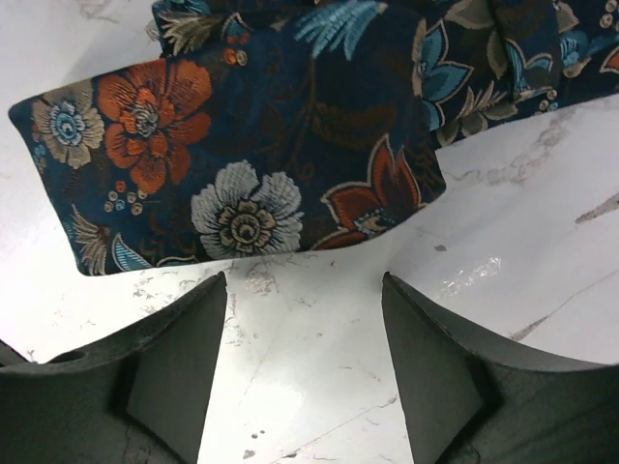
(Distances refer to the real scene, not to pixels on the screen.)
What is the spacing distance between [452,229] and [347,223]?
8.2 cm

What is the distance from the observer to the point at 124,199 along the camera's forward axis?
0.305 feet

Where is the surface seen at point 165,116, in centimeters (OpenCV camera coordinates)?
(-3.2, -2.6, 8.4)

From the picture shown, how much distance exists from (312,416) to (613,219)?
151 mm

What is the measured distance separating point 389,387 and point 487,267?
71mm

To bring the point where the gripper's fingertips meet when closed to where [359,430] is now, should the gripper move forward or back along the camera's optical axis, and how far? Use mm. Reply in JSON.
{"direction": "forward", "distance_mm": 35}

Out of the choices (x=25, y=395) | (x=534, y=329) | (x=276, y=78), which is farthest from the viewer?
(x=534, y=329)

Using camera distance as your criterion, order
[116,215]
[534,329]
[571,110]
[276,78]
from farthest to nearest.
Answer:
1. [534,329]
2. [571,110]
3. [116,215]
4. [276,78]

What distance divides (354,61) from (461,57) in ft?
0.180

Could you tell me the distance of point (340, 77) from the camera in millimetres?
69

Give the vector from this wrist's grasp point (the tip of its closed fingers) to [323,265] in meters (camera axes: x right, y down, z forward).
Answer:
(0.008, -0.008, 0.003)

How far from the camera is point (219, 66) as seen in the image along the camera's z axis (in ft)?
0.249

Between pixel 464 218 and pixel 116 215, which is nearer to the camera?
pixel 116 215

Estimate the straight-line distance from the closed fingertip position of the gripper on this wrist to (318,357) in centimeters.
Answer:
4.1

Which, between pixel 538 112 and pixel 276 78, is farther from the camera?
pixel 538 112

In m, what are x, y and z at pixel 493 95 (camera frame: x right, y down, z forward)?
(0.053, -0.040, 0.108)

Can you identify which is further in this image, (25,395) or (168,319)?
(168,319)

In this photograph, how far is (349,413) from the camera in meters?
0.180

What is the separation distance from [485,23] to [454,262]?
0.082m

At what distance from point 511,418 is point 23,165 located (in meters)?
0.179

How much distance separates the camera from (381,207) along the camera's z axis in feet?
0.245

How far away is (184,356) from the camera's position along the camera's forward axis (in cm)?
10.0

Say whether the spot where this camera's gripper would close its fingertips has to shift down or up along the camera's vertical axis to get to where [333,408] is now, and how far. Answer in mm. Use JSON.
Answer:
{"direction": "down", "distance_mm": 63}

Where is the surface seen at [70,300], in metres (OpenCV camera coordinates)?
(-0.109, 0.031, 0.171)

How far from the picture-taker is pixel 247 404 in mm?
184

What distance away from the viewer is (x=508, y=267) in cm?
14.4

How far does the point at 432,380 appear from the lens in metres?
0.090
